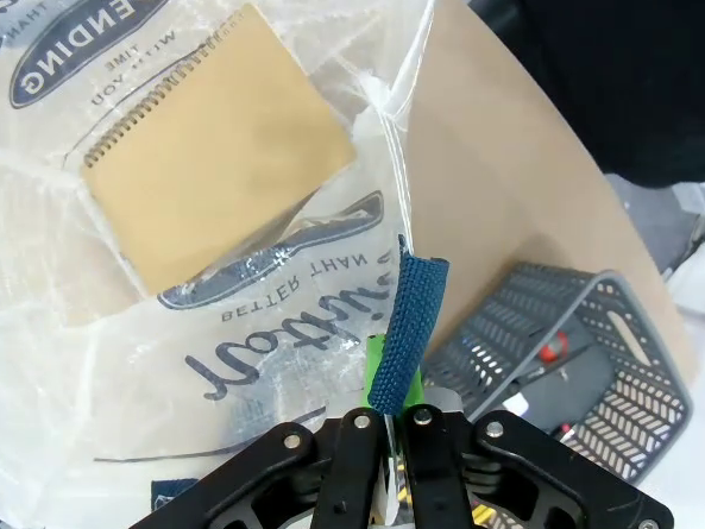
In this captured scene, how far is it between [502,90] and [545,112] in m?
0.051

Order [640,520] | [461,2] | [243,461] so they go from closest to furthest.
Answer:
[640,520] < [243,461] < [461,2]

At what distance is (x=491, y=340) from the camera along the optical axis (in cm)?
33.5

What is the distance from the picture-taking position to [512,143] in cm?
37.7

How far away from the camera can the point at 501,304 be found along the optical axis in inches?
14.38

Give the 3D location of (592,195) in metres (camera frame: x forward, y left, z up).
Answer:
(0.402, -0.252, 0.072)

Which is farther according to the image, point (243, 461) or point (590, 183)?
point (590, 183)

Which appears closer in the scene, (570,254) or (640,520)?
(640,520)

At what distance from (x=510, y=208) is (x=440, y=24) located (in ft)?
0.602

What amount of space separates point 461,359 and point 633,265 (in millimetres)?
254

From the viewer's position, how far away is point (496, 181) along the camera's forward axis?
1.256 ft

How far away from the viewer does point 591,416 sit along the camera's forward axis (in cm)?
44.1

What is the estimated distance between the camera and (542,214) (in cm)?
39.5

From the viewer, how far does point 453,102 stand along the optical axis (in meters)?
0.362

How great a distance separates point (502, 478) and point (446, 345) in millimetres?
302

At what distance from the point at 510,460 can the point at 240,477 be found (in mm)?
60

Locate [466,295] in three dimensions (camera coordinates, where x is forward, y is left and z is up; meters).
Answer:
(0.391, -0.106, -0.029)

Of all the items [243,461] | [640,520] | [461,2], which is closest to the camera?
[640,520]

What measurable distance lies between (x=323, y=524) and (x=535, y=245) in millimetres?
383

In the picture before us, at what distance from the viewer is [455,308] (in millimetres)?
390

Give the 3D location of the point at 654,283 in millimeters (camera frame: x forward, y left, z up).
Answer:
(435, -366, -23)

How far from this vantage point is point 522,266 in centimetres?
38.3

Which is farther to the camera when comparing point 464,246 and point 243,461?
point 464,246
